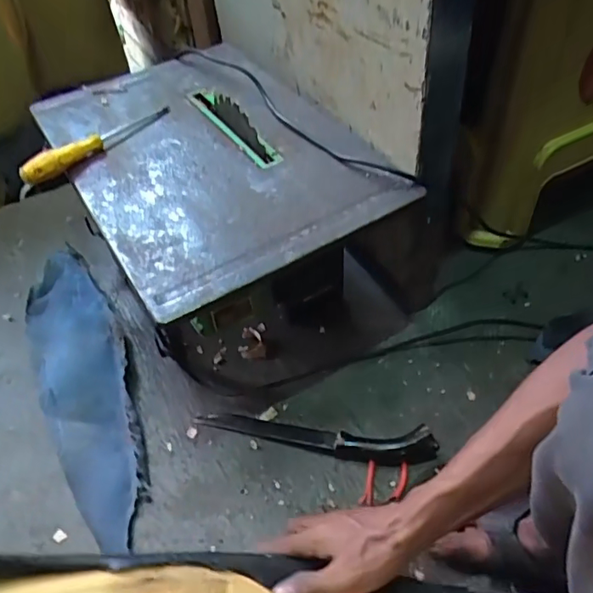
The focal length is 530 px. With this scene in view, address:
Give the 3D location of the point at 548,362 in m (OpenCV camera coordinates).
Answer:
(0.209, 0.055, 0.440)

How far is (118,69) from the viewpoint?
150.3cm

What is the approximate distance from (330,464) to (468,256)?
40.3 cm

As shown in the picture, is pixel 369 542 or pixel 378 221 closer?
pixel 369 542

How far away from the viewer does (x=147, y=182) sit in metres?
0.63

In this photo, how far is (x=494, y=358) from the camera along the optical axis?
0.73 metres

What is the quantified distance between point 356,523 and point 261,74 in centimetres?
57.1

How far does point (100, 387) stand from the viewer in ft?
2.32

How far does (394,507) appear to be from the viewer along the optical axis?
45.5 cm

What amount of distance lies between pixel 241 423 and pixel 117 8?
1.17 m

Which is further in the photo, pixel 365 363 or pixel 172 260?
pixel 365 363

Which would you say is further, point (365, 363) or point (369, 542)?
point (365, 363)

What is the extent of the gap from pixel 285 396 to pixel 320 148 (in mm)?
317

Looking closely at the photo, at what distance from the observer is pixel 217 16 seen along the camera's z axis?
0.86 m

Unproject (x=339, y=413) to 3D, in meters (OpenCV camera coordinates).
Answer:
(0.055, 0.151, 0.686)

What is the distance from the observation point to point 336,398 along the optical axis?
69.9 cm

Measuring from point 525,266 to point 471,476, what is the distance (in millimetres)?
498

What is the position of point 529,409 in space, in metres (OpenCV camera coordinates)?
(0.187, 0.091, 0.425)

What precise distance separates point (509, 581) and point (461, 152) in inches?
19.86

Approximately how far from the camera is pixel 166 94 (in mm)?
758

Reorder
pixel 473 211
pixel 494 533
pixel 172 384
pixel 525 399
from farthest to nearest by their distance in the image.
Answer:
pixel 473 211, pixel 172 384, pixel 494 533, pixel 525 399

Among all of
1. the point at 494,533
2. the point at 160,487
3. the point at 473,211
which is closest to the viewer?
the point at 494,533

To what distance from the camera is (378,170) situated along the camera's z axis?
60.6cm
